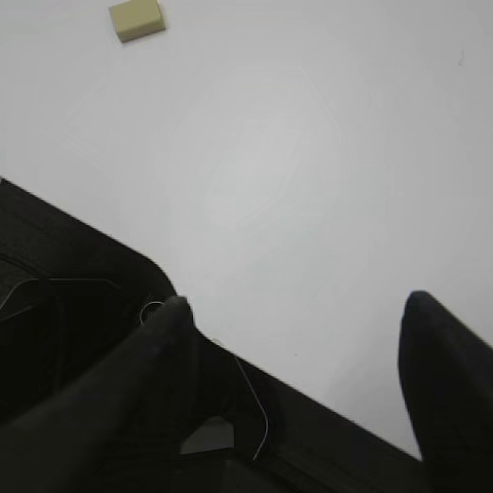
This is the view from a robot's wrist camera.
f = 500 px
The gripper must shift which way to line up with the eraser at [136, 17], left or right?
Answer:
left
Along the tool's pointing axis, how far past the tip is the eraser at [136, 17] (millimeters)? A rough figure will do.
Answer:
260 mm
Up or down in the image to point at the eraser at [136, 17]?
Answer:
up
